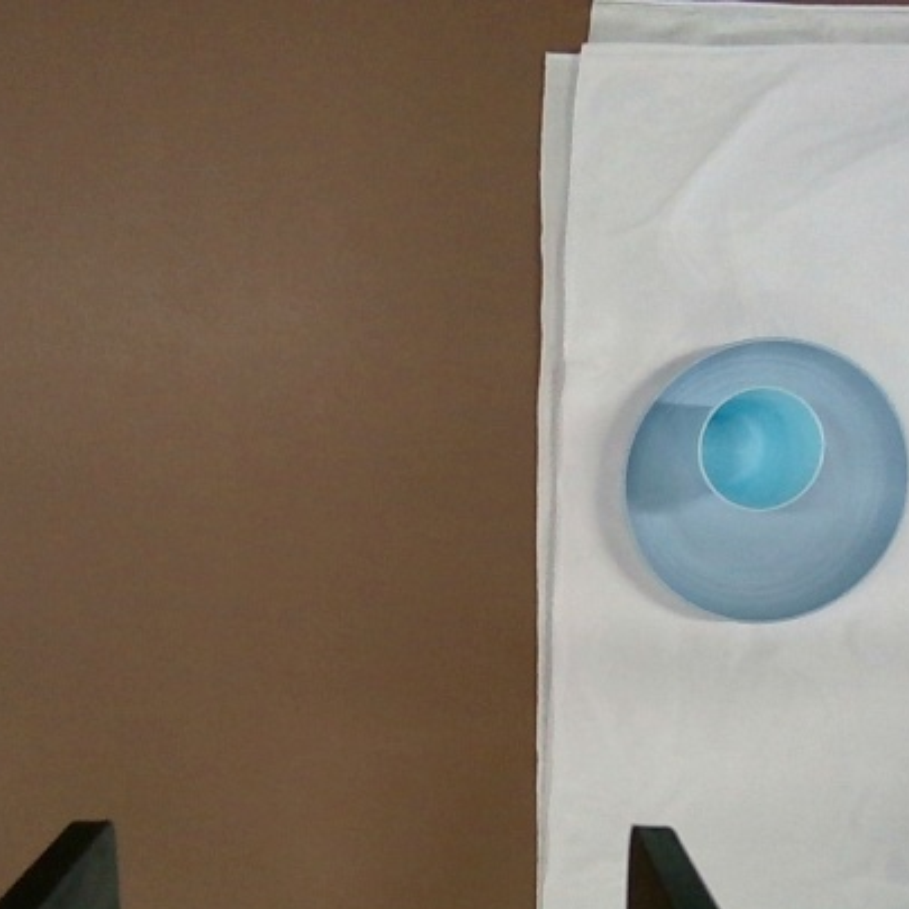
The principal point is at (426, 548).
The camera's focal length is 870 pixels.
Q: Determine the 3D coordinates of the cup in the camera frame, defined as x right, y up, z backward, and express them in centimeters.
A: (23.5, 6.9, -60.9)
